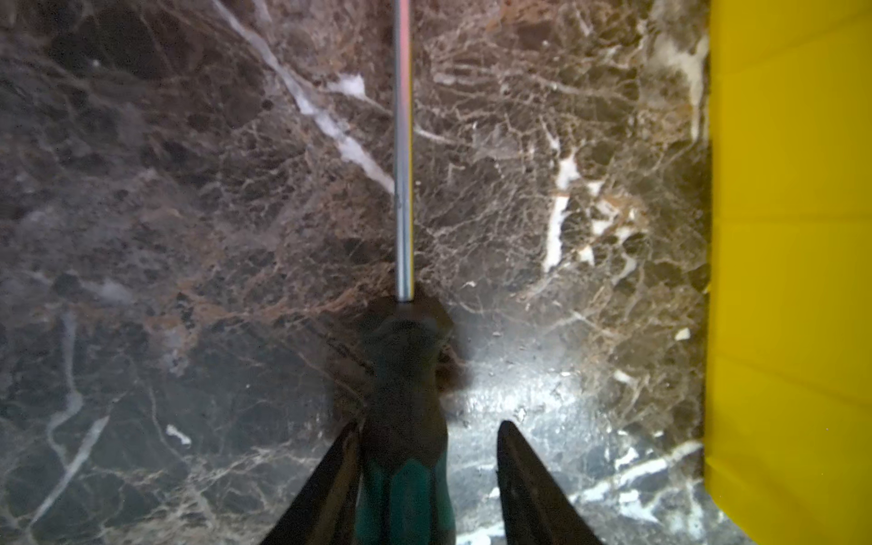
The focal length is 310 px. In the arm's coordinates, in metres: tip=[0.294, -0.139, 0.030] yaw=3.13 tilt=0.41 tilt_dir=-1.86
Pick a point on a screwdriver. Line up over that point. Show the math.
Screwdriver: pixel (401, 424)
Where the gripper would land: (431, 439)
Offset right in the picture ≈ -0.009 m
Offset up in the picture ≈ 0.008 m
Picture right, in the arm's axes = (cos(yaw), sin(yaw)) = (cos(3.13), sin(3.13)) = (-1.000, 0.012)
Picture up, in the arm's axes = (-sin(yaw), cos(yaw)) = (-0.012, -1.000)
Move = offset right * picture right + offset up * picture up = -0.009 * (-1.000, 0.012) + 0.008 * (-0.012, -1.000) = (0.009, -0.008) m
Goal = tip + move = (0.294, -0.139) + (0.009, -0.008) = (0.303, -0.147) m
Distance to move = sqrt(0.009^2 + (-0.008)^2) = 0.012 m
Lined up before the move (within 0.02 m)? 0.012 < 0.02, so yes
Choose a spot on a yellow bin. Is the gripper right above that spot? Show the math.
Yellow bin: pixel (792, 235)
Where the gripper would land: (431, 439)
Offset right in the picture ≈ 0.107 m
Offset up in the picture ≈ 0.059 m
Picture right, in the arm's axes = (cos(yaw), sin(yaw)) = (cos(3.13), sin(3.13)) = (-1.000, 0.012)
Picture up, in the arm's axes = (-sin(yaw), cos(yaw)) = (-0.012, -1.000)
Move = offset right * picture right + offset up * picture up = 0.107 * (-1.000, 0.012) + 0.059 * (-0.012, -1.000) = (-0.108, -0.058) m
Goal = tip + move = (0.294, -0.139) + (-0.108, -0.058) = (0.186, -0.197) m
Distance to move = sqrt((-0.108)^2 + (-0.058)^2) = 0.123 m
Lined up (within 0.02 m)? 0.123 >= 0.02, so no
